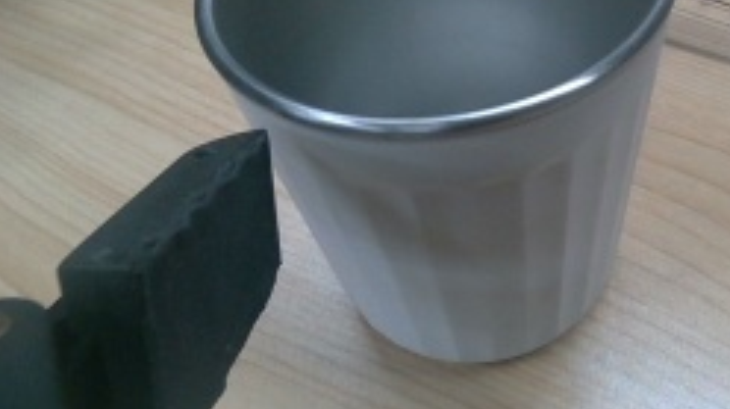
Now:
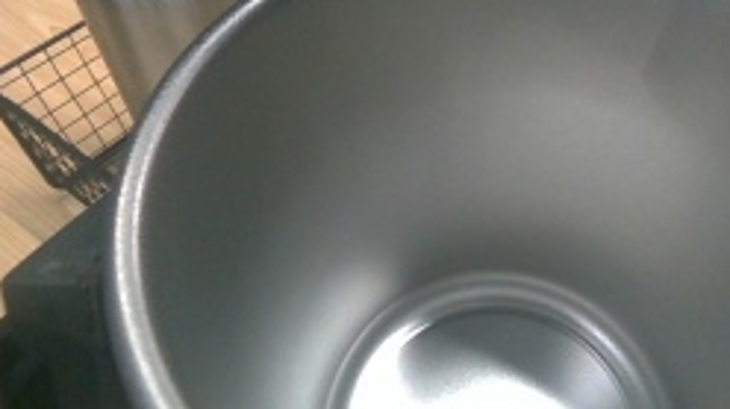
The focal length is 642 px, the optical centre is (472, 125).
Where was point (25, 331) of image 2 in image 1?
on the gripper
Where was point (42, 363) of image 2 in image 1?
on the gripper
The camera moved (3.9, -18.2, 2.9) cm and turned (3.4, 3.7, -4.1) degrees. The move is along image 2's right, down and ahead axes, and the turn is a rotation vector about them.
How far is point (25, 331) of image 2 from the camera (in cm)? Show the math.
Match in image 1: it moves with the camera, so can't triangulate
Depth by eye ≈ 6.3 cm
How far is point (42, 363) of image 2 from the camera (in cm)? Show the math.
Match in image 1: it moves with the camera, so can't triangulate
Depth by eye ≈ 6.4 cm
